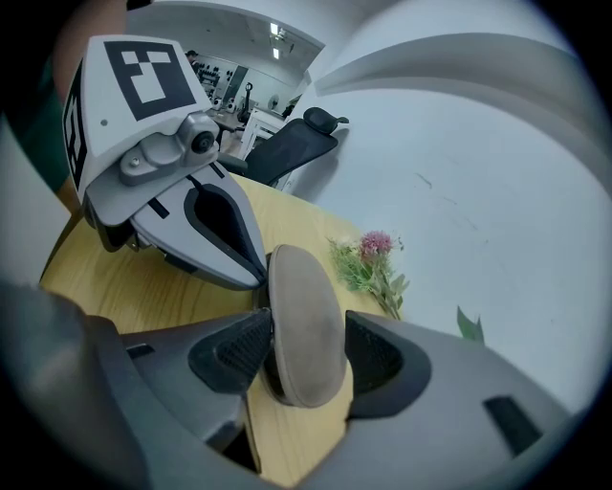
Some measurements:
what is distance of the case located at (304, 325) to the camera
Measure in centimeters. Answer: 9.4 centimeters
I'd like to know the distance between the case located at (304, 325) and the spot at (344, 224). Measure in centimeters. Answer: 37.0 centimeters
What distance is the spot at (427, 265) from the camera at in centimeters? Answer: 28.6 centimeters
Depth comparison between the spot at (344, 224) and the spot at (324, 108): which is farther? Answer: the spot at (324, 108)
How far away does the spot at (289, 357) sit from the point where this was shot in centimeters? Answer: 7.3 centimeters
Farther one, the spot at (437, 244) or the spot at (234, 221)? Answer: the spot at (437, 244)
